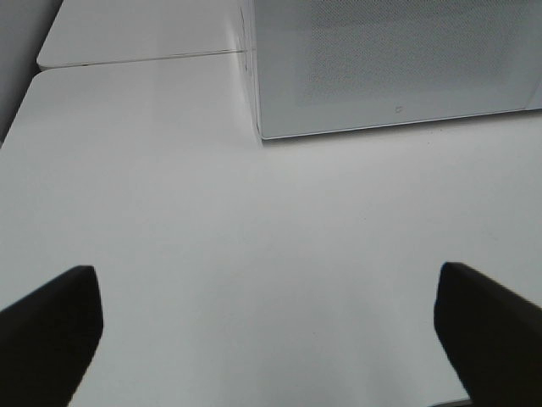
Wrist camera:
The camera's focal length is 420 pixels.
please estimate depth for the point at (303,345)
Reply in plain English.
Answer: The distance between the lens and the point at (303,345) is 36.0 centimeters.
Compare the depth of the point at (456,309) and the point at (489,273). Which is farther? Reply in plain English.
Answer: Between the point at (456,309) and the point at (489,273), the more distant from the lens is the point at (489,273).
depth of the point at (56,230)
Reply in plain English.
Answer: The camera is separated from the point at (56,230) by 46.7 centimeters.
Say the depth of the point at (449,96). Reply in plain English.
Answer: In this image, the depth of the point at (449,96) is roughly 50.7 centimeters.
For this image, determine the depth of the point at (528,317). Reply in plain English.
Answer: In camera coordinates, the point at (528,317) has a depth of 8.8 centimeters.
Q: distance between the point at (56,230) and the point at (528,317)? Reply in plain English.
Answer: The vector from the point at (56,230) to the point at (528,317) has a length of 47.8 centimeters.
